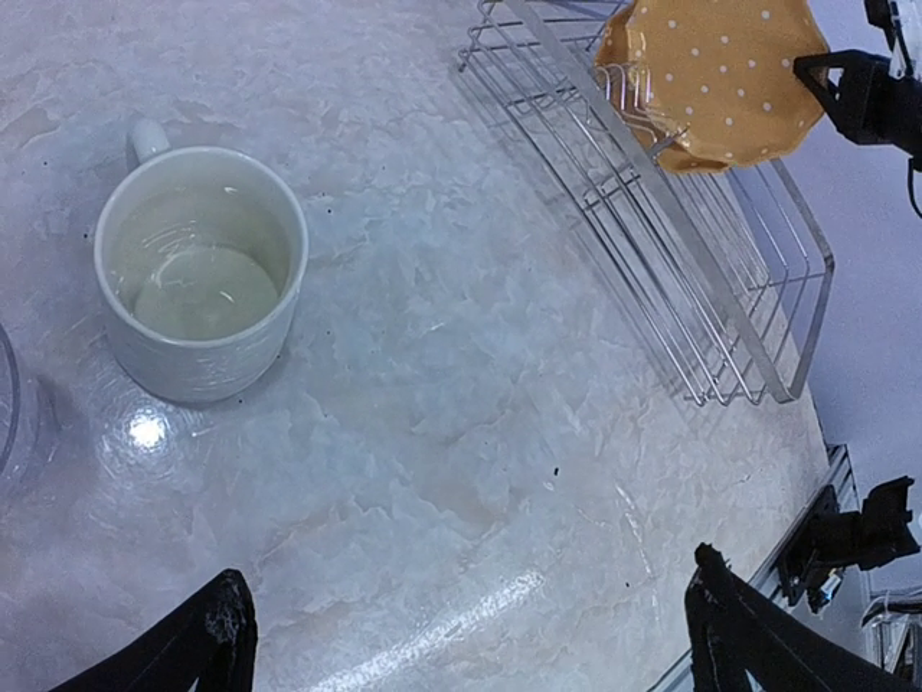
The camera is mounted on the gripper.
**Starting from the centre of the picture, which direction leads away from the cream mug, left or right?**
Right

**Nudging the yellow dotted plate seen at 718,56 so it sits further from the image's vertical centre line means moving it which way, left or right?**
Right

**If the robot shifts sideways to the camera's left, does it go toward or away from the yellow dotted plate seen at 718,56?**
Away from

